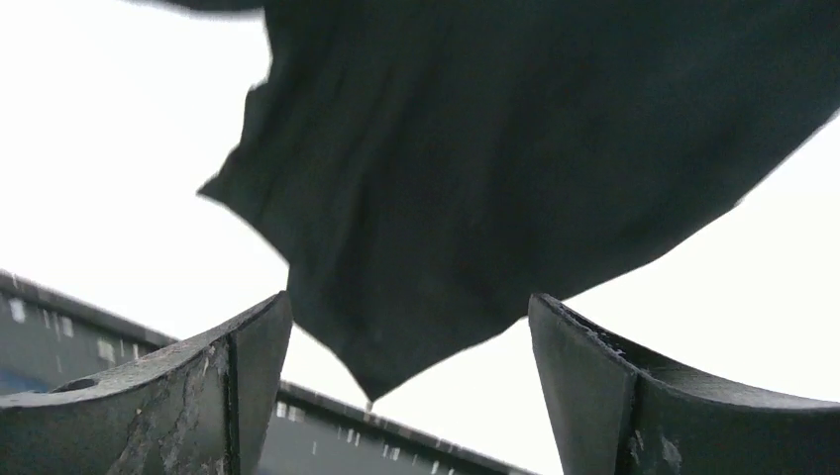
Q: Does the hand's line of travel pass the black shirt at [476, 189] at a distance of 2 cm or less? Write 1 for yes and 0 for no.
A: 0
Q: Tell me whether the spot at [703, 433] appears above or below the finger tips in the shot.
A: below
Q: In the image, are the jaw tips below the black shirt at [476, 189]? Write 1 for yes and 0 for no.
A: 1
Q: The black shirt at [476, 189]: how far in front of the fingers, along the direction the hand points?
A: 68 mm
